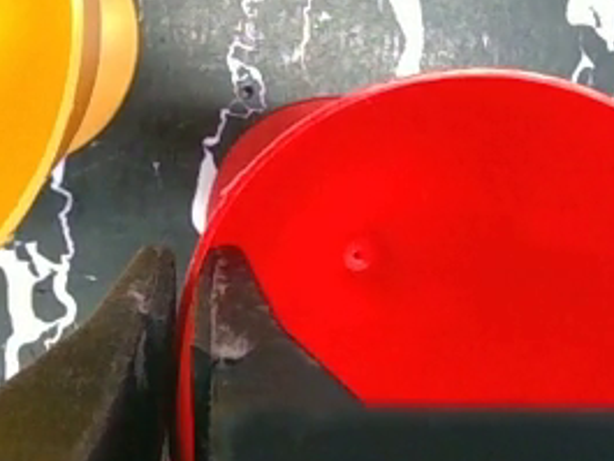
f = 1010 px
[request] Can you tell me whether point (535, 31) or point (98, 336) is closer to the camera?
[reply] Point (98, 336)
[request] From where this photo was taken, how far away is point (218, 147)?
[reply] 29.0 centimetres
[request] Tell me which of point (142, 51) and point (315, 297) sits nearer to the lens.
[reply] Point (315, 297)
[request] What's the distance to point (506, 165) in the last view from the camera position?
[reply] 17.3 centimetres
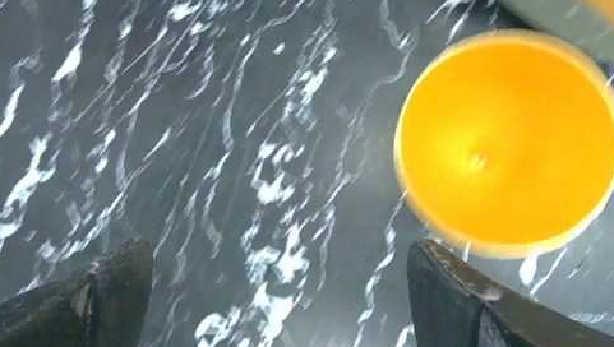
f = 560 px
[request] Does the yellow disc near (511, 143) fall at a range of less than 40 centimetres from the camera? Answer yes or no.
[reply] Yes
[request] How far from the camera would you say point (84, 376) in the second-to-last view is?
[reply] 9.3 centimetres
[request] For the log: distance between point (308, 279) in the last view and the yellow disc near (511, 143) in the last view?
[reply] 19.4 centimetres
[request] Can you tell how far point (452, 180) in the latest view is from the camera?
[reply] 22.9 centimetres
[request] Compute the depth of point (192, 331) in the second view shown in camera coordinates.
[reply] 40.4 centimetres
